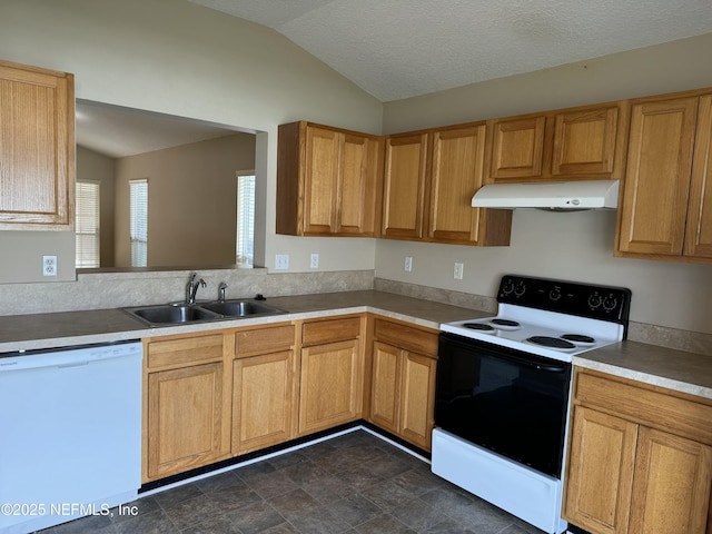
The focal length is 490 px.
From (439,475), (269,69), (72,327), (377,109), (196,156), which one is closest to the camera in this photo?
(72,327)

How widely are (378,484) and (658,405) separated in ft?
4.97

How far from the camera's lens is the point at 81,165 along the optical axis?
8.39 metres

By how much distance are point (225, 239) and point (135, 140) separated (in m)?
2.39

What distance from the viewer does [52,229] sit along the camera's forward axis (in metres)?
2.31

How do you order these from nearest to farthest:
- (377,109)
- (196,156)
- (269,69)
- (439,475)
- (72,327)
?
(72,327) < (439,475) < (269,69) < (377,109) < (196,156)

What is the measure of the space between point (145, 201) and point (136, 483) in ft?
19.9

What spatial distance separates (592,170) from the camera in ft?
8.13

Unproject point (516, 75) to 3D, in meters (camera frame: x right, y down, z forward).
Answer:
(1.02, -1.22, 3.14)

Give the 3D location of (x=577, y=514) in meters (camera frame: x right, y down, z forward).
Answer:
(1.04, 1.16, 2.31)

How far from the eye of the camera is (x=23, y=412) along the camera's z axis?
2.10 metres

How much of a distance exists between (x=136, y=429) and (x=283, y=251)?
1.58 metres

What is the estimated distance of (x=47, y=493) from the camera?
220 centimetres

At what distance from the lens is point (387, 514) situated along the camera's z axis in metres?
2.53

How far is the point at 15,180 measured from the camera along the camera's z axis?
86.5 inches

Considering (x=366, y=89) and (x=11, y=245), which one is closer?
(x=11, y=245)

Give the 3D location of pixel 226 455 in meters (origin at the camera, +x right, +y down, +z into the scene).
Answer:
(-0.74, 1.07, 2.80)

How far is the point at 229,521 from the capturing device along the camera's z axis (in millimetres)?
2402

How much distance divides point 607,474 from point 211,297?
7.98ft

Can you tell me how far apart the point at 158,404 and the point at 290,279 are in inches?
54.4

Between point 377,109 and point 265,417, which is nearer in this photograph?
point 265,417

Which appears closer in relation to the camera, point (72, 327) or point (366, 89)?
point (72, 327)

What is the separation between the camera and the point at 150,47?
287 centimetres
